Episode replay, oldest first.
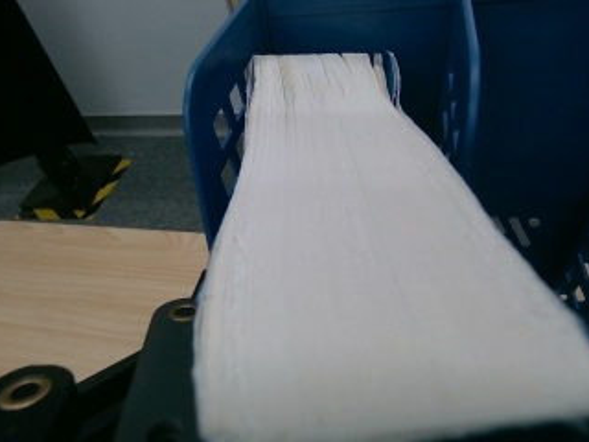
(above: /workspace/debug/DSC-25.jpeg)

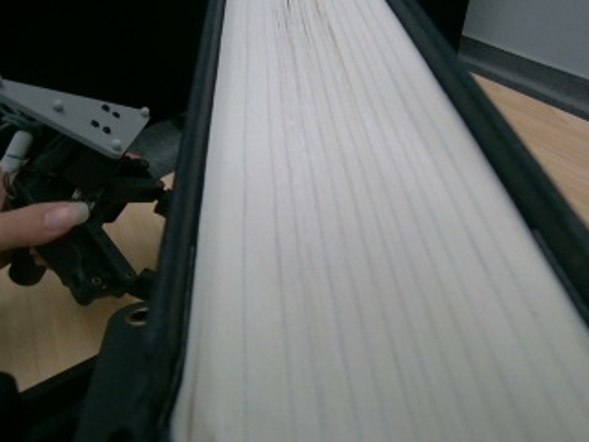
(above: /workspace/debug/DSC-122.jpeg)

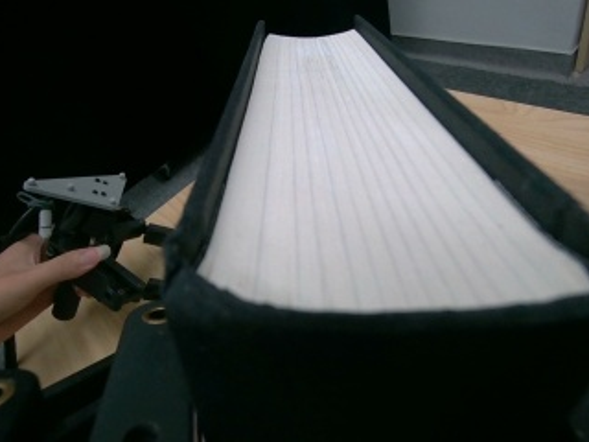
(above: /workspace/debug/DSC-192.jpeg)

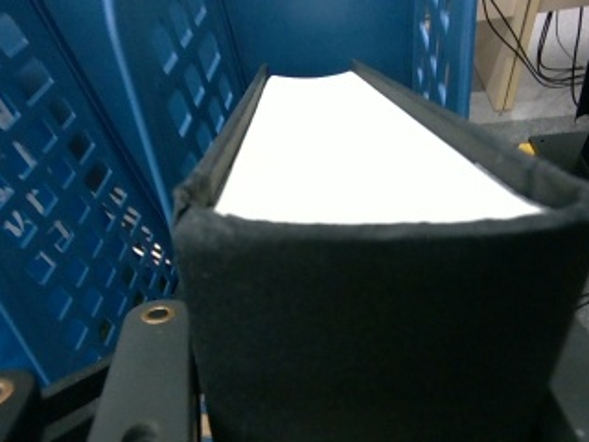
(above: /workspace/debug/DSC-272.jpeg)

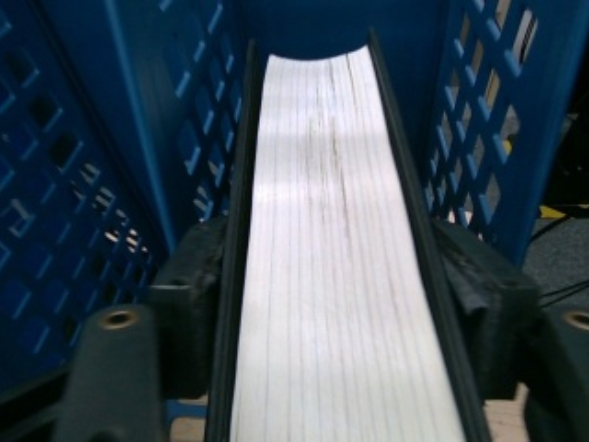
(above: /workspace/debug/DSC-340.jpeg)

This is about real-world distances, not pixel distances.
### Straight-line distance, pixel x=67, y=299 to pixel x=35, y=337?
0.022m

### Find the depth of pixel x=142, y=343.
0.062m

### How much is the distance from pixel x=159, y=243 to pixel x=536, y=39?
0.233m

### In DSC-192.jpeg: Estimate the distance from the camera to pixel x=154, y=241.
0.459m

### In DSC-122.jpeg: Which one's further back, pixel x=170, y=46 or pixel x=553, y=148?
pixel x=170, y=46

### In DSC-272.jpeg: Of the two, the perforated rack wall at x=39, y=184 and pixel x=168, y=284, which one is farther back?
pixel x=168, y=284

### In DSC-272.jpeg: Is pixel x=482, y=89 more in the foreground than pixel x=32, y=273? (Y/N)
N

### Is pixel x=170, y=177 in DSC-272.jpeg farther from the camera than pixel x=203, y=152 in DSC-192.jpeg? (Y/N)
N

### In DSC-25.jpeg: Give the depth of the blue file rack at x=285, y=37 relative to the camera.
0.182m

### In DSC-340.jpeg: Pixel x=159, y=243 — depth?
0.262m

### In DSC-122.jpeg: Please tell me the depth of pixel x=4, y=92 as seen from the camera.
0.198m

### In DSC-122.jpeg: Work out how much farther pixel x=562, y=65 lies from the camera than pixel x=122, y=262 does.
1.115m

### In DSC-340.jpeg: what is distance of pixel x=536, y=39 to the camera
0.083m

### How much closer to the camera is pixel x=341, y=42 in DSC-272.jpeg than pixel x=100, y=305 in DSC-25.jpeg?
0.235m

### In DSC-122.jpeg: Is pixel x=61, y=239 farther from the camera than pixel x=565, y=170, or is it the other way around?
pixel x=565, y=170

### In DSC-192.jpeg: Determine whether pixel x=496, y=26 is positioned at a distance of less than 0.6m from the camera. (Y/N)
N

